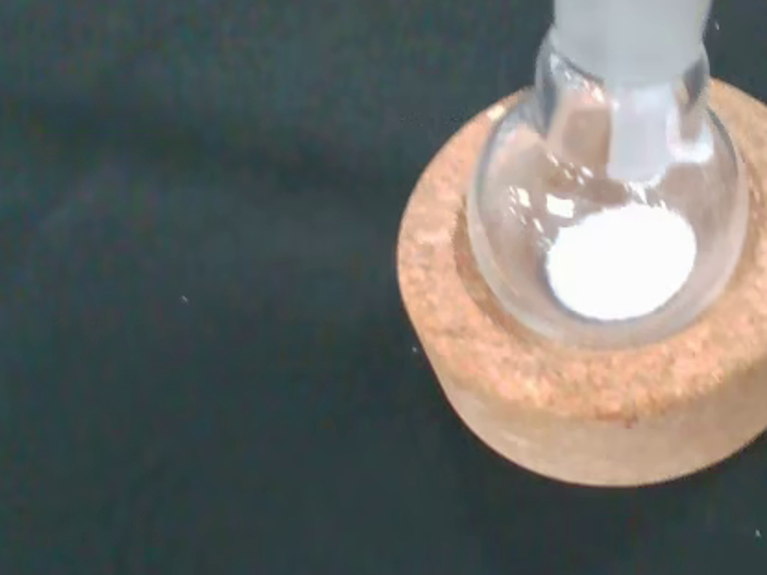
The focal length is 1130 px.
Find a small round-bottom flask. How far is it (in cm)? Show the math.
Position in the image: (605, 215)
Endpoints: (483, 152), (734, 152)
Size in the image = 734 - 483 = 251 px
Physical size ~ 4.3 cm
Distance = focal length * physical size / size in the image = 1130 * 4.3 / 251 = 19.4 cm
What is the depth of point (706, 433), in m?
0.198
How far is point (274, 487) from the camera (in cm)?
22.2
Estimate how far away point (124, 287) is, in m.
0.252
